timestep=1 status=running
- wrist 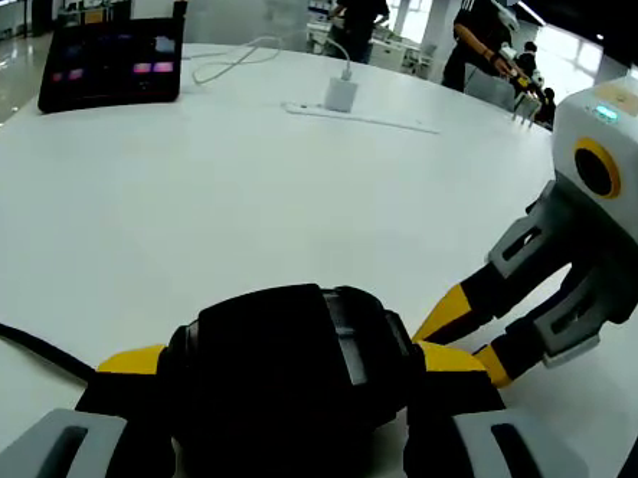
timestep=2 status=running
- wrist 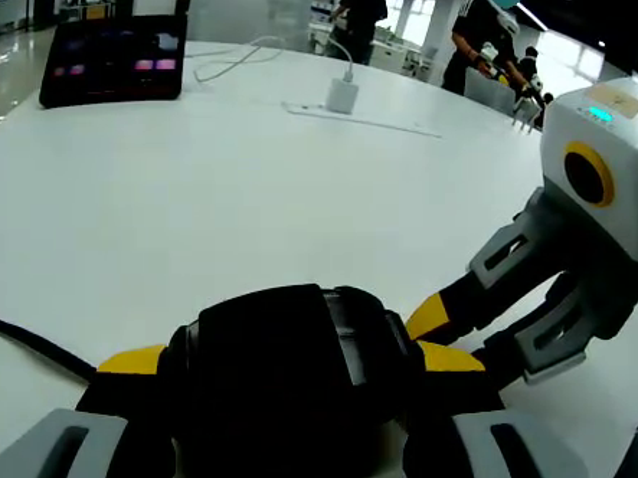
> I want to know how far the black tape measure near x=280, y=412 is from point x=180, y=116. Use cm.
36.5
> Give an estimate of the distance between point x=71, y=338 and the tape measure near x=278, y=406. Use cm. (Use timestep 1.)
13.4
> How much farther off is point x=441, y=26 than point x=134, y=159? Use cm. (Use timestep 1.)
425.7
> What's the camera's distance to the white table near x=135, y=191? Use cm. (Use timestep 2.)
21.9
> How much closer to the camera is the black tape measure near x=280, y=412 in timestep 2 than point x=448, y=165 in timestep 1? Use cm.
34.5
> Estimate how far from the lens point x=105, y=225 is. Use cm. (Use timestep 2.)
18.4
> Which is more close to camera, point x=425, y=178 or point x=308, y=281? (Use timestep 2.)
point x=308, y=281
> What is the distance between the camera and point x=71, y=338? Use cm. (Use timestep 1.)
12.1
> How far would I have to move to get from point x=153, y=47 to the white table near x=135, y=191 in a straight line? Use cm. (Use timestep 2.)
27.9
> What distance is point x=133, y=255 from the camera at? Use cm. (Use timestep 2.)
17.5
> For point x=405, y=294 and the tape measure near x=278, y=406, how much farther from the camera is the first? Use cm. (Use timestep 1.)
14.4
